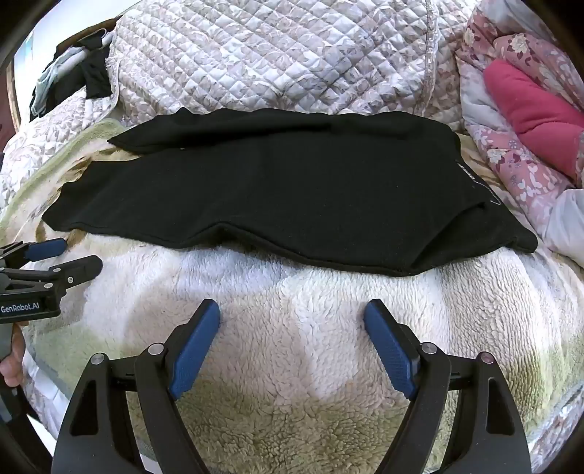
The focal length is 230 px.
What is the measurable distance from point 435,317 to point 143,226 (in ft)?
0.709

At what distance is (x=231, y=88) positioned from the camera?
1.216 feet

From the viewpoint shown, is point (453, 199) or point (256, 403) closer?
point (256, 403)

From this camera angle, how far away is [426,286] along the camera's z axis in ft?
0.392

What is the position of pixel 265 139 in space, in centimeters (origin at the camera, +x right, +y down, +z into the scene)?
(-3.0, -12.4, 24.4)

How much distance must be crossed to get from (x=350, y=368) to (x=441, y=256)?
8.6 centimetres

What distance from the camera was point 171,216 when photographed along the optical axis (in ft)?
0.511

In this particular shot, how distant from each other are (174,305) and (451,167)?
0.885 feet

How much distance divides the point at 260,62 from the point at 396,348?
0.497m

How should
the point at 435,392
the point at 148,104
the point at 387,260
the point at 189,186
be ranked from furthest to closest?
the point at 148,104
the point at 189,186
the point at 387,260
the point at 435,392

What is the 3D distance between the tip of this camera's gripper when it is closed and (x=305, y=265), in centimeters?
2.5

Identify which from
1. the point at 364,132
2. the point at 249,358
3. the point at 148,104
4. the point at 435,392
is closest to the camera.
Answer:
the point at 435,392

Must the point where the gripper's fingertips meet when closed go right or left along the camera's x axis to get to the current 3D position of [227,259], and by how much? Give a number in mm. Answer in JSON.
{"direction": "left", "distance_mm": 41}

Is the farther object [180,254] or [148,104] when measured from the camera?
[148,104]

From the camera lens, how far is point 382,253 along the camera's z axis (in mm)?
121

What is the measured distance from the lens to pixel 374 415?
2.85 inches

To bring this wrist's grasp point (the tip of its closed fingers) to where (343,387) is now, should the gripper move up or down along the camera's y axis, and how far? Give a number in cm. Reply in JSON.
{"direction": "down", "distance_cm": 2.7}

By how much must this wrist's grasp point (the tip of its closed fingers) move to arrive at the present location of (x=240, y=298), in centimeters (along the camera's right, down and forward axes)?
(-2.9, -0.7, -0.9)

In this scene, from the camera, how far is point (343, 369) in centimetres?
9.0

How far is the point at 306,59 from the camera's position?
315 millimetres

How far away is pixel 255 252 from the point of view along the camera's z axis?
142 millimetres

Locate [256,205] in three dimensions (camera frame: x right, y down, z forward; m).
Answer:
(-0.024, -0.027, 0.151)

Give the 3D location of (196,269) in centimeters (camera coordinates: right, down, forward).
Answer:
(-6.0, 1.6, 13.3)

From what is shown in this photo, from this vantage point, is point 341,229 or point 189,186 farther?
point 189,186

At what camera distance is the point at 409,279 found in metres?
0.122

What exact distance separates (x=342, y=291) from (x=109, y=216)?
0.734ft

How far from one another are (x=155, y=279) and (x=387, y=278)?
0.144 m
